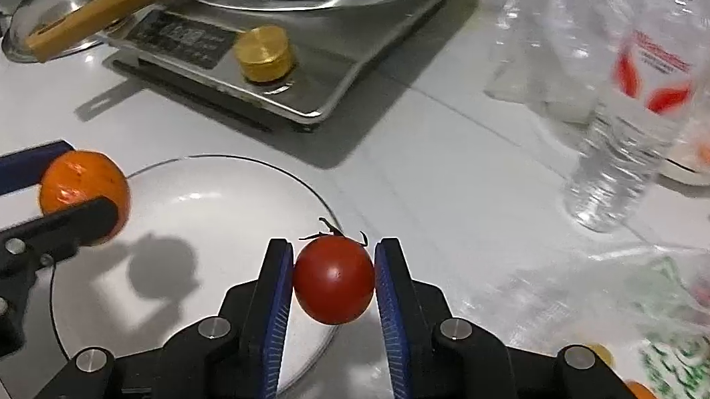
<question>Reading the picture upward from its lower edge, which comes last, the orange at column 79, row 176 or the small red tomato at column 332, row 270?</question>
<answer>the orange</answer>
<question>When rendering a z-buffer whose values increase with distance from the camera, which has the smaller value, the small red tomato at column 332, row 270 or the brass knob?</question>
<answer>the small red tomato</answer>
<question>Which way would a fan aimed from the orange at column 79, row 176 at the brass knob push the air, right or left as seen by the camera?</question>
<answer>right</answer>
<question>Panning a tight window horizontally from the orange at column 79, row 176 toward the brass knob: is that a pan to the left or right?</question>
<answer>right</answer>
